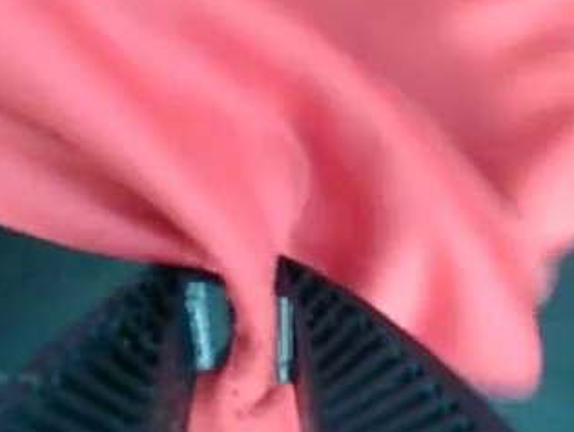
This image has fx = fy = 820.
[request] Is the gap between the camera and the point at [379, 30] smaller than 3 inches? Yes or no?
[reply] No
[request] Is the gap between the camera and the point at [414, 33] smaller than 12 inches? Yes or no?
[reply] Yes
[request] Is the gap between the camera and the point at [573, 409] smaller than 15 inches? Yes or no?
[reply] Yes
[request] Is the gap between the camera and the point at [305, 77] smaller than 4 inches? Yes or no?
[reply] No
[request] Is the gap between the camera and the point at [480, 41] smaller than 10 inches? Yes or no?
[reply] Yes
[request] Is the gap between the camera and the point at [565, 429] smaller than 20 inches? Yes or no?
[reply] Yes
